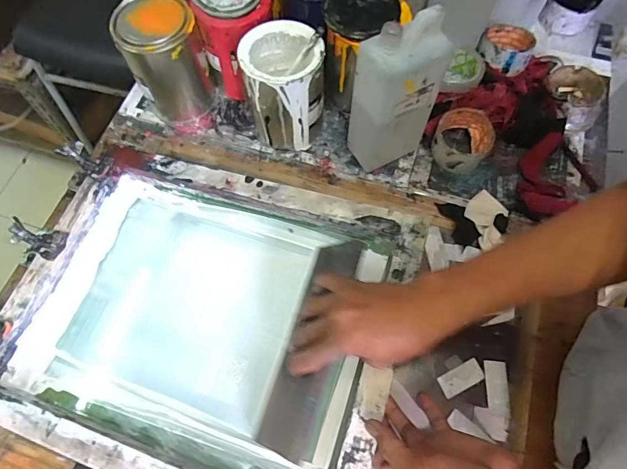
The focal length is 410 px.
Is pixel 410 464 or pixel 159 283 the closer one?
pixel 410 464

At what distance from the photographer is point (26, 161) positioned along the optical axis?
1.50 meters

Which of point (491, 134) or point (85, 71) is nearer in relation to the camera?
point (491, 134)

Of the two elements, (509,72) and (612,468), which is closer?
(612,468)

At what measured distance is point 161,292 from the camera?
0.52 meters

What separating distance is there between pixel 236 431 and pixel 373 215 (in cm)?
28.6

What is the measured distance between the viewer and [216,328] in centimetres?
49.5

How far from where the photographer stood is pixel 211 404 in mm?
458

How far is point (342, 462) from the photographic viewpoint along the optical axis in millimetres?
385

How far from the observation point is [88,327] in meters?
0.51

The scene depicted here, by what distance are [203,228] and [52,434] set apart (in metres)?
0.28

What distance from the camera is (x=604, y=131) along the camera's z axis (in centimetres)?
62.8

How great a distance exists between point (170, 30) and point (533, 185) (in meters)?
0.55

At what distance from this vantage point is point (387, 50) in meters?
0.43

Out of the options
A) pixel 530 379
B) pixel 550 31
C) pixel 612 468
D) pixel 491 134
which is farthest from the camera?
pixel 550 31

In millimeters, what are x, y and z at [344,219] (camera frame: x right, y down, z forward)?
(38, -18, 496)

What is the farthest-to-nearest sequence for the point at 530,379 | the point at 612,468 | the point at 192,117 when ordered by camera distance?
the point at 192,117 → the point at 530,379 → the point at 612,468

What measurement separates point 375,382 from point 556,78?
0.57m

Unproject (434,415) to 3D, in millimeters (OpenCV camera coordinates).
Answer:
(125, 187, 422)

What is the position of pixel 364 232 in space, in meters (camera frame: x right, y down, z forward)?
(0.061, -0.002, 0.489)

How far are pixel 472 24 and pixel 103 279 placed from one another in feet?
2.35

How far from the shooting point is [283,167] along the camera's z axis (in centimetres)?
61.6

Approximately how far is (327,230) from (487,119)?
294mm
